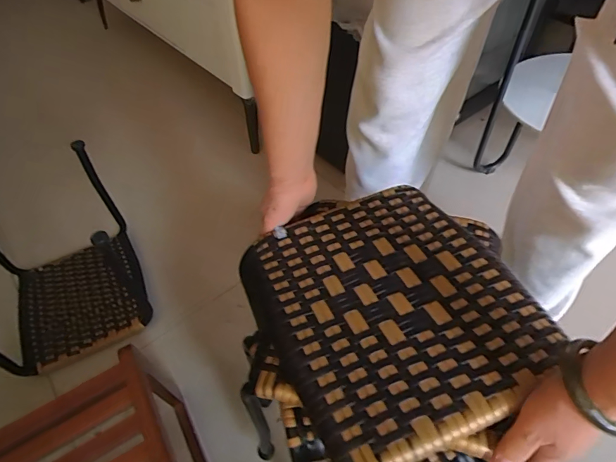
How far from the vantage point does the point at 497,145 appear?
1.072m

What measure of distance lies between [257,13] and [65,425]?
0.499m

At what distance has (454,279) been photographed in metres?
0.445

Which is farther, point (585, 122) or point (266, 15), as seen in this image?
point (585, 122)

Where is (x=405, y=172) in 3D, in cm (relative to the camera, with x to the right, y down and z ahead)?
(16.3, -9.9, 69.1)

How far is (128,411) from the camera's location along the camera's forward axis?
454 millimetres

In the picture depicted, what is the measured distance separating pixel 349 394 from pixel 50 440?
0.361 meters

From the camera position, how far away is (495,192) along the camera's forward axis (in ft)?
3.907

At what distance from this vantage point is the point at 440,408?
35.2cm

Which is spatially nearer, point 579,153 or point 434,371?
point 434,371

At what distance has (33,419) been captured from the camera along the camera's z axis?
1.469 ft

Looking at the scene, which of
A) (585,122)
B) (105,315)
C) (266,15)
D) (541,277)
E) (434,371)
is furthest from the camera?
(105,315)

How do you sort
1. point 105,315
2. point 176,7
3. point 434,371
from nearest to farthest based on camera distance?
point 434,371 < point 105,315 < point 176,7

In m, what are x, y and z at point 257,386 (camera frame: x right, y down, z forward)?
(-0.053, 0.162, 0.408)

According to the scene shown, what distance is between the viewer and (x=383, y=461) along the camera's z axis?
33.0cm

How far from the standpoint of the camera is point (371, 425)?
34.6 cm

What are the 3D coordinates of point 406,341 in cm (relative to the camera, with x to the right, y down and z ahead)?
(9.5, 10.8, 39.6)

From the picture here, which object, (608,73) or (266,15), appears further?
(608,73)

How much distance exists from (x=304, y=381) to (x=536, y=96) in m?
0.863

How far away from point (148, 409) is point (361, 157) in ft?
1.610

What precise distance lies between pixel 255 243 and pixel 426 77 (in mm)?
312

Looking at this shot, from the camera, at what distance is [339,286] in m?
0.444

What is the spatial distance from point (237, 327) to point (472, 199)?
79.5cm
